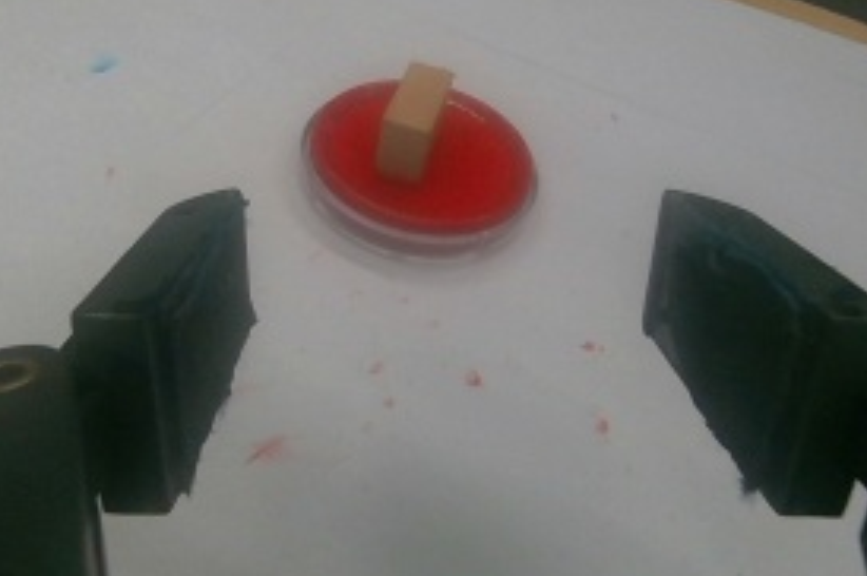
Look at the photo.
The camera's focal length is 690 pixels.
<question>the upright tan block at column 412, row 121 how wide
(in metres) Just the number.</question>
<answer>0.016</answer>
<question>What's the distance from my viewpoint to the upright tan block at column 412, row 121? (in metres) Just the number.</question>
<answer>0.202</answer>
